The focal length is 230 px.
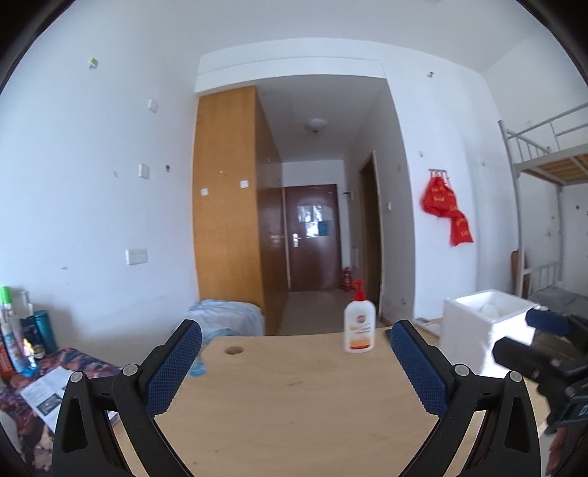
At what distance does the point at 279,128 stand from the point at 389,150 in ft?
5.172

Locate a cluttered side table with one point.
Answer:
(67, 359)

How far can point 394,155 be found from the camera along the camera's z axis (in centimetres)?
183.3

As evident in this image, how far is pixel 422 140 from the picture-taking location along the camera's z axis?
5.137 feet

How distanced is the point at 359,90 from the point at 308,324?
2753mm

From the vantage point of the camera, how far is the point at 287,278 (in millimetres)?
4082

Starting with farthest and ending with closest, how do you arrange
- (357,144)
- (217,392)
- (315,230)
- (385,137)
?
(315,230)
(357,144)
(385,137)
(217,392)

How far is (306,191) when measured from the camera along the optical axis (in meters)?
4.241

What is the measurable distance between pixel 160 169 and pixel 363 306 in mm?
1528

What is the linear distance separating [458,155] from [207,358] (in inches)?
93.51

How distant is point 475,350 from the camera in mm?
285

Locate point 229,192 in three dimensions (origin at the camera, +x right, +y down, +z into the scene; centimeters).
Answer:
(-54.6, -52.8, 177.8)

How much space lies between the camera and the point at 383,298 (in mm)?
2474

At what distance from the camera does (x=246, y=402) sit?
0.374 meters

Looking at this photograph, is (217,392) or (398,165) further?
(398,165)

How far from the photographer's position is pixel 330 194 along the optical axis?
422.6 cm

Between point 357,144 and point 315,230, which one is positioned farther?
point 315,230

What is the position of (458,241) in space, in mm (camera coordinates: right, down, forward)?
(1370, -120, 1543)
